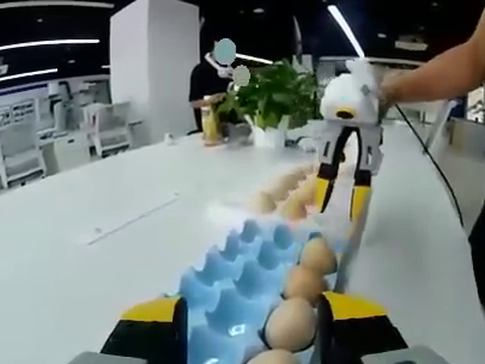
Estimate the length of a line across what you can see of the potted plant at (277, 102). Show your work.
True size ≈ 25.1 cm
Endpoints: (250, 77), (300, 125)
Size in the image = √((300 - 250)² + (125 - 77)²) = 69 px
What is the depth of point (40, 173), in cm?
175.4
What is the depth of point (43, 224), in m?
0.399
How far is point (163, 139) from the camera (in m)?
3.000
